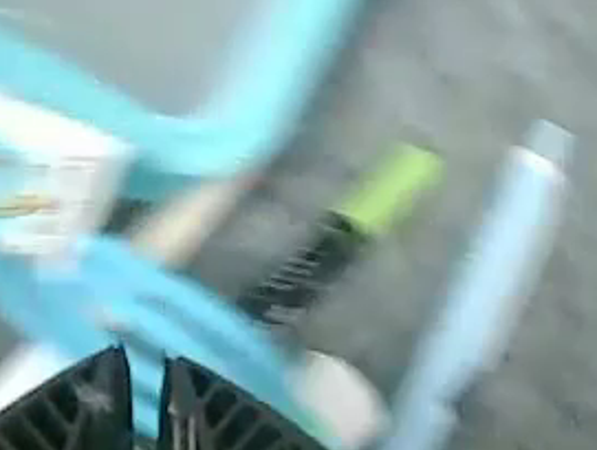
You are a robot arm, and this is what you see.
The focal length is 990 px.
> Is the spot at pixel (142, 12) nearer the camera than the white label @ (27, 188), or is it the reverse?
The white label @ (27, 188)
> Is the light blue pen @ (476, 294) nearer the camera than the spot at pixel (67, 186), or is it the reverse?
The spot at pixel (67, 186)
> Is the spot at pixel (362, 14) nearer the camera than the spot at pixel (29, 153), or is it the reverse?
The spot at pixel (29, 153)
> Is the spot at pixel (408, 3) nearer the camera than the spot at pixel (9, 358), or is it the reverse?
The spot at pixel (9, 358)
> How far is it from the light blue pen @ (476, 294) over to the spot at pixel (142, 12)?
3.8 inches
